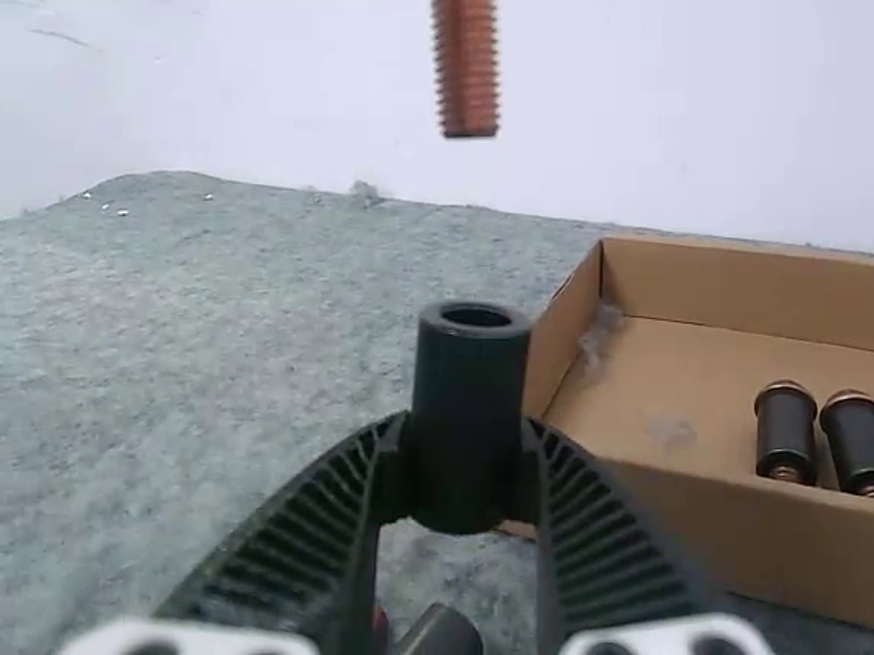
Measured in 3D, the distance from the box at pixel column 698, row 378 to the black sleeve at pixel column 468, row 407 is 0.213 m.
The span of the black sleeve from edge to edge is 0.018 m.
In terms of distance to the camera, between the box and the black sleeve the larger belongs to the box.
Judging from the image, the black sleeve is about 0.039 m long.
